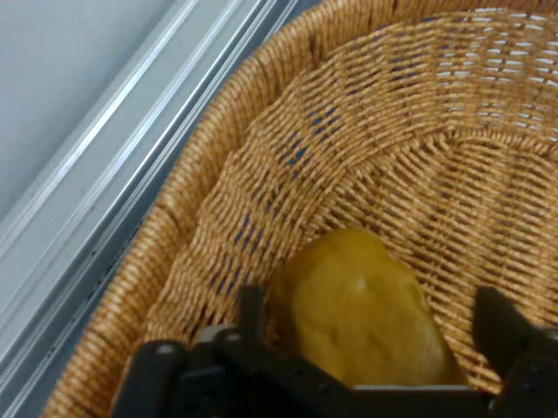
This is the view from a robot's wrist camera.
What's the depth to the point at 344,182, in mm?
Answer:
256
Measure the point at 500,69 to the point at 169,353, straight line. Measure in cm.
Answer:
21.2
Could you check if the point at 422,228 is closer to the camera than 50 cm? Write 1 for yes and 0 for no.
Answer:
1
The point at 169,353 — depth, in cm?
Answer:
12.2
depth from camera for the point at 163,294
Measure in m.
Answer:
0.188
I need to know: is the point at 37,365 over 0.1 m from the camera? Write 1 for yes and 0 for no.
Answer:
1
